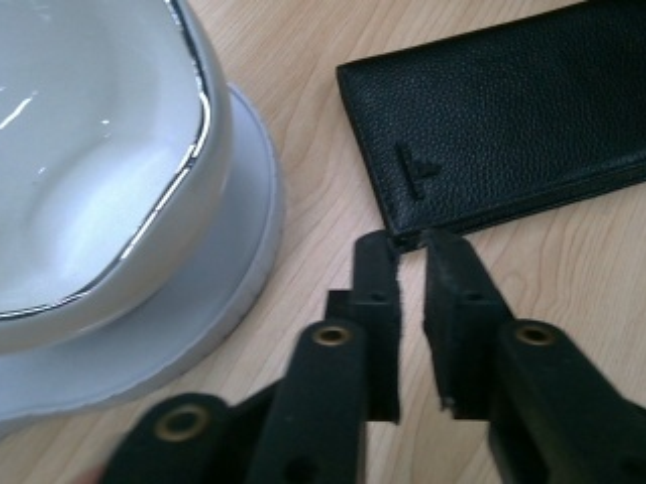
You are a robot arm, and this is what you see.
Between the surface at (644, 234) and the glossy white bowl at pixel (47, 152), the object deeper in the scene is the glossy white bowl at pixel (47, 152).
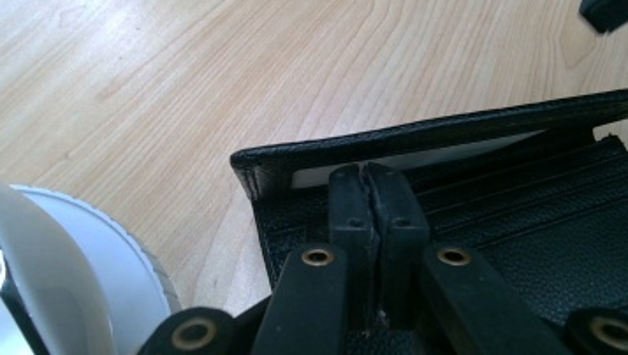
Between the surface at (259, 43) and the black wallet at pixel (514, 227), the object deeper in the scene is the surface at (259, 43).
